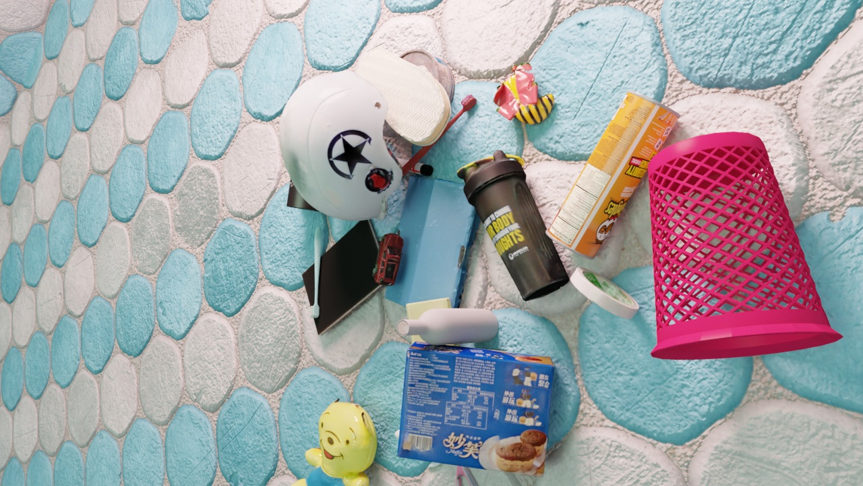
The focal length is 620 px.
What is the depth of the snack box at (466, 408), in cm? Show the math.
Edges: (401, 402), (549, 417)
Physical size parallel to the image plane ≈ 20.9 cm
Apparent size = sqrt((549 - 401)^2 + (417 - 402)^2) = 149 px
Depth = focal length * physical size / apparent size = 620 * 20.9 / 149 = 87.0 cm
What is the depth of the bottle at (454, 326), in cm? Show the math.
Edges: (397, 328), (498, 324)
Physical size parallel to the image plane ≈ 14.7 cm
Apparent size = sqrt((498 - 397)^2 + (328 - 324)^2) = 101 px
Depth = focal length * physical size / apparent size = 620 * 14.7 / 101 = 90.2 cm
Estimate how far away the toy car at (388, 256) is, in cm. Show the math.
Edges: (393, 233), (384, 285)
Physical size parallel to the image plane ≈ 9.1 cm
Apparent size = sqrt((393 - 384)^2 + (285 - 233)^2) = 53 px
Depth = focal length * physical size / apparent size = 620 * 9.1 / 53 = 106.5 cm
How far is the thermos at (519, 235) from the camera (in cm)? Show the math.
Edges: (485, 158), (541, 297)
Physical size parallel to the image plane ≈ 21.9 cm
Apparent size = sqrt((541 - 485)^2 + (297 - 158)^2) = 150 px
Depth = focal length * physical size / apparent size = 620 * 21.9 / 150 = 90.5 cm
